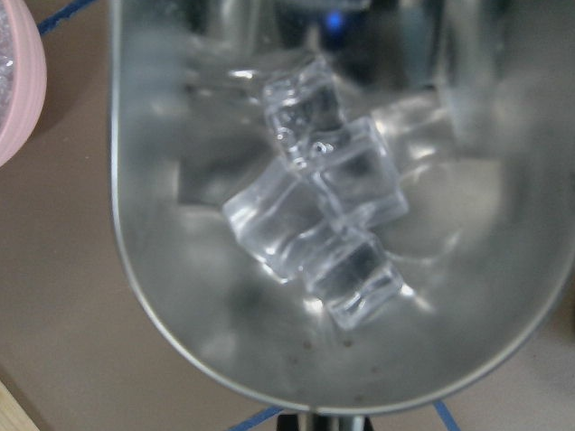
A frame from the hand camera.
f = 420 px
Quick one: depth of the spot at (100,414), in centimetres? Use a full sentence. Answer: The range from the camera to the spot at (100,414) is 39.9cm.
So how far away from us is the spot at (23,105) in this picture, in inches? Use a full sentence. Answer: From where the picture was taken, the spot at (23,105) is about 10.6in away.
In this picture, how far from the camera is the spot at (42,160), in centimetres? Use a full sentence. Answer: Seen from the camera, the spot at (42,160) lies at a depth of 35.8cm.
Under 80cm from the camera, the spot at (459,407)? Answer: Yes
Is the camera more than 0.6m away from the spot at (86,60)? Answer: No
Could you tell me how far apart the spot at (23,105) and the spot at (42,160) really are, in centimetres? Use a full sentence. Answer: In the real scene, the spot at (23,105) and the spot at (42,160) are separated by 10.1cm, point to point.
